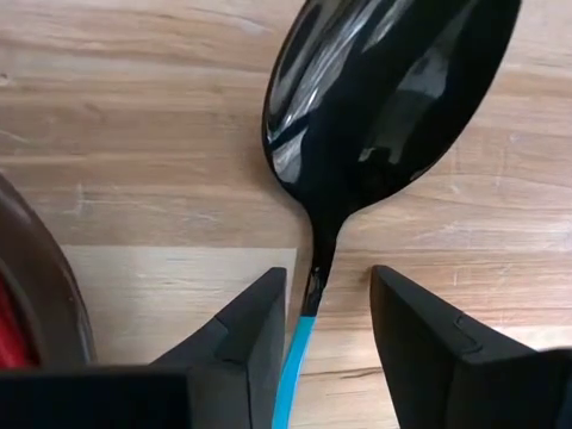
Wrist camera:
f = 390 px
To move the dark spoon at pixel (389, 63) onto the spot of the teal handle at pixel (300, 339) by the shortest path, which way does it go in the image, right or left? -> left
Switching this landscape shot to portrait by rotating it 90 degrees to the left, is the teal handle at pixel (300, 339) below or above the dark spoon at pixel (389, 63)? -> below
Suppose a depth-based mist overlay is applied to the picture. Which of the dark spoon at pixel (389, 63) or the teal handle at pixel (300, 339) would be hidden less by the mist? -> the dark spoon
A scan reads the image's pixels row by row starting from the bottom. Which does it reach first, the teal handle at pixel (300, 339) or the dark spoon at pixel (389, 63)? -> the teal handle
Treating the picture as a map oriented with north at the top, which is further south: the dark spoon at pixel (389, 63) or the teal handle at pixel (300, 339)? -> the teal handle
